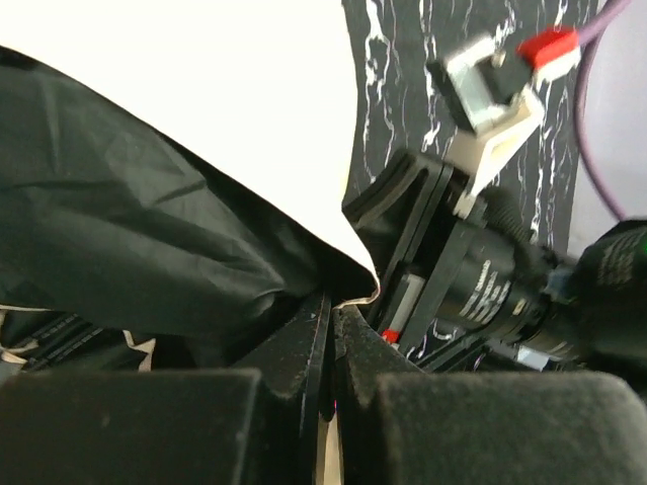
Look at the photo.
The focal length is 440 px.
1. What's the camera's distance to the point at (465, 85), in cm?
19.2 centimeters.
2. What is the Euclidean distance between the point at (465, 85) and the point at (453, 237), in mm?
68 millimeters.
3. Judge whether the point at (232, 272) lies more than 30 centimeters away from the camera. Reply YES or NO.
NO.
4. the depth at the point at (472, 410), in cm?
3.2 centimeters.
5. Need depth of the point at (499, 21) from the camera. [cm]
37.5 centimeters.
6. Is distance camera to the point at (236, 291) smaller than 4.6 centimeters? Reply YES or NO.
NO.
